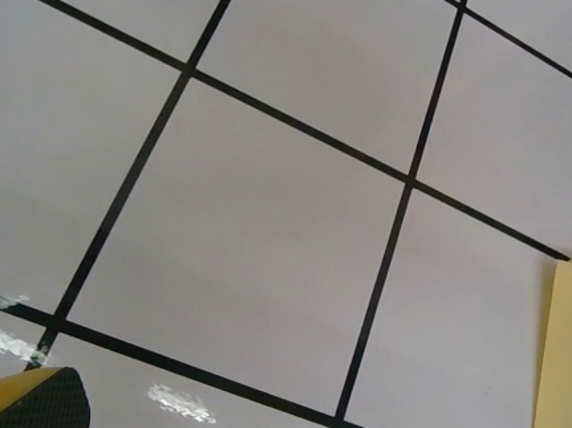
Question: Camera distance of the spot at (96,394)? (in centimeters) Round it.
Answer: 17 centimeters

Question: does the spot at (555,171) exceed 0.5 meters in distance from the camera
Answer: no

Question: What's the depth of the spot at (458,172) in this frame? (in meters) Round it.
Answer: 0.23 meters

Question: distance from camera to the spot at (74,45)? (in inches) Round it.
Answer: 8 inches

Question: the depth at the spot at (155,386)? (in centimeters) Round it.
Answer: 17 centimeters

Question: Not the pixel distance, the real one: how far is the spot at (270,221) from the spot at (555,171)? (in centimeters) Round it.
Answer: 15 centimeters

